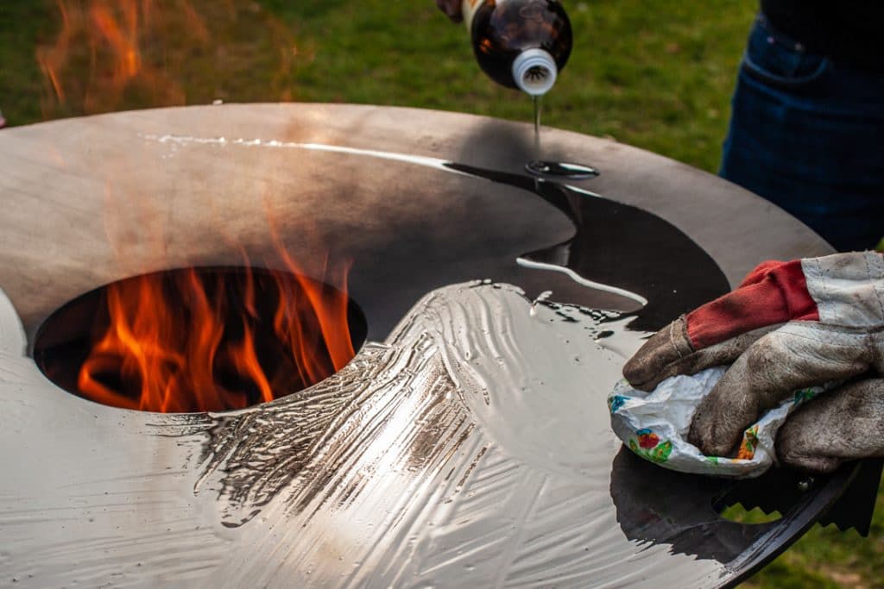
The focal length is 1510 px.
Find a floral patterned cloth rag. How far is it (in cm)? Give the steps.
Pixel: (672, 424)
Edges: (611, 415), (775, 436)
Size in pixels = sqrt((775 - 611)^2 + (436 - 415)^2) = 165 px
Real size ≈ 12.9 cm
Distance = focal length * real size / size in pixels = 1510 * 12.9 / 165 = 118.1 cm
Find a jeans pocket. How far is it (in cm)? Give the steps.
Pixel: (780, 59)
Edges: (748, 44), (821, 77)
Size in pixels = sqrt((821 - 748)^2 + (77 - 44)^2) = 80 px
Real size ≈ 9.3 cm
Distance = focal length * real size / size in pixels = 1510 * 9.3 / 80 = 175.5 cm
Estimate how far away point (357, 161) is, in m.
1.649
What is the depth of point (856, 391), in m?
1.149
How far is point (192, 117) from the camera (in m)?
1.745
